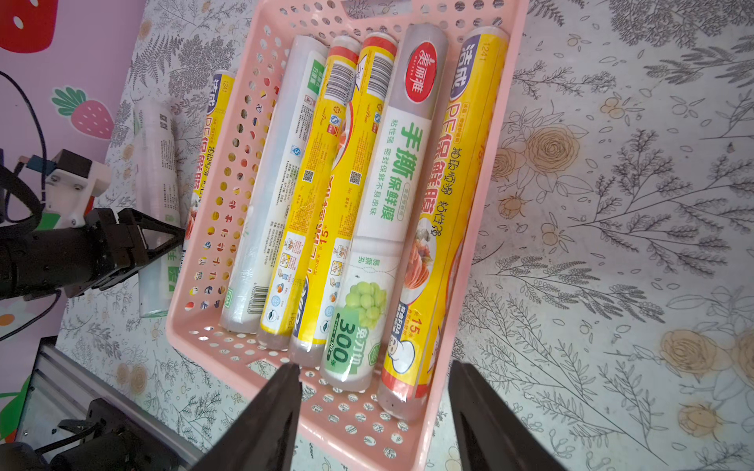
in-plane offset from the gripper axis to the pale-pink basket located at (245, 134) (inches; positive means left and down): +6, -2
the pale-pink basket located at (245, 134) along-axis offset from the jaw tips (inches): 9
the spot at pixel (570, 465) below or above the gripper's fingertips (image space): below
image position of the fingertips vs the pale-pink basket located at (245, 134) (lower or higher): lower
